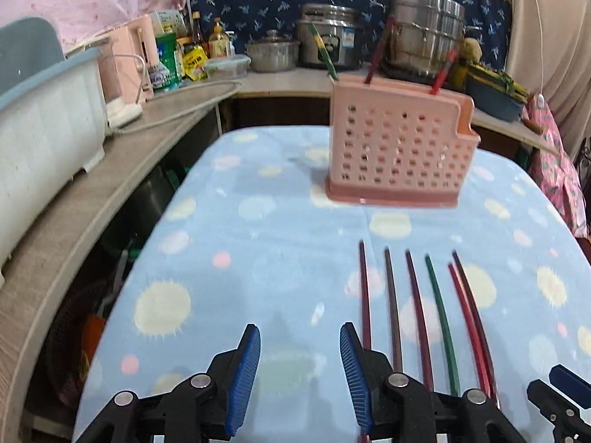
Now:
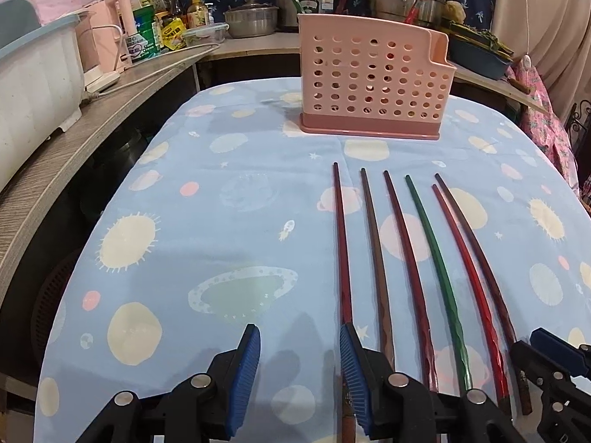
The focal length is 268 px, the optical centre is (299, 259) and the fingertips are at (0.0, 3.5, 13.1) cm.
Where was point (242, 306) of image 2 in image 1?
[277, 386]
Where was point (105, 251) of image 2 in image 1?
[140, 316]
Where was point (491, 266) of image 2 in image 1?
[494, 343]
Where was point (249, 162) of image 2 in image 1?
[279, 234]
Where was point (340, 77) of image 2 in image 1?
[369, 149]
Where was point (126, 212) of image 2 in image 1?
[158, 276]
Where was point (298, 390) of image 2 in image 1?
out of view
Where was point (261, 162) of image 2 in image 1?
[290, 236]
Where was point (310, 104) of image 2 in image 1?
[338, 173]
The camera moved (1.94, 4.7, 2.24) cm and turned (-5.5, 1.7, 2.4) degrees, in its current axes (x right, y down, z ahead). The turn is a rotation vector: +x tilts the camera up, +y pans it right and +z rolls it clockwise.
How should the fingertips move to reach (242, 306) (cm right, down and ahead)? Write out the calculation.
In image 1: (277, 386)
Lens distortion: too large to triangulate
Depth by eye ≈ 17.1 cm
Right of the camera = (x - centre x) * depth / focal length = (242 - 299) * 17.1 / 268 = -3.6 cm
Down from the camera = (y - centre y) * depth / focal length = (306 - 259) * 17.1 / 268 = 3.0 cm
From the fingertips = (right, down, depth) - fingertips = (-3.6, 3.0, 17.1) - (0.0, 3.5, 13.1) = (-3.6, -0.5, 4.0) cm
Between the fingers? no
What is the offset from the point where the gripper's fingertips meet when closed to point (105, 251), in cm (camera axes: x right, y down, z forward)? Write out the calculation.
In image 1: (140, 316)
Lens distortion: too large to triangulate
Depth by eye ≈ 19.9 cm
Right of the camera ≈ -17.8 cm
Down from the camera ≈ -0.8 cm
From the fingertips = (right, down, depth) - fingertips = (-17.8, -0.8, 19.9) - (0.0, 3.5, 13.1) = (-17.8, -4.3, 6.8) cm
Between the fingers? no
